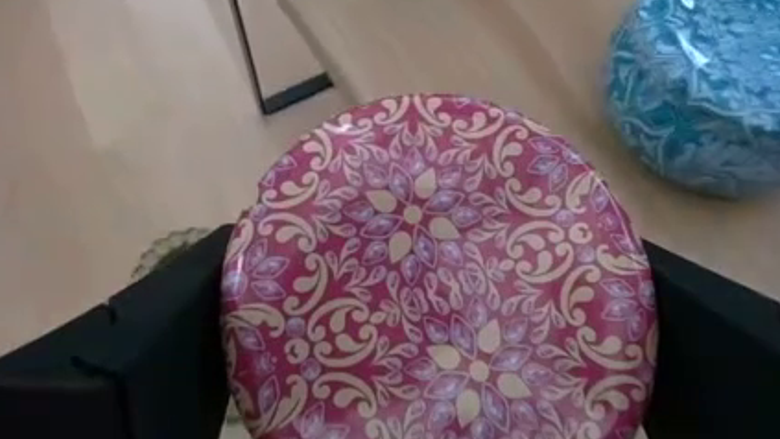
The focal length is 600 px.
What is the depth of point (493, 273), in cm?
8.4
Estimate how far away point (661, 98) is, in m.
0.143
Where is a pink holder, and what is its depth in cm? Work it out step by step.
Location: (441, 310)
Edge pixels: (224, 292), (653, 292)
Apparent size = 653 - 224 = 429 px
Actual size ≈ 5.9 cm
Depth = focal length · actual size / apparent size = 600 · 5.9 / 429 = 8.3 cm
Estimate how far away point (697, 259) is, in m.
0.150
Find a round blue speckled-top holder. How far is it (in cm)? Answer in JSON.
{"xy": [762, 63], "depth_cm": 13.6}
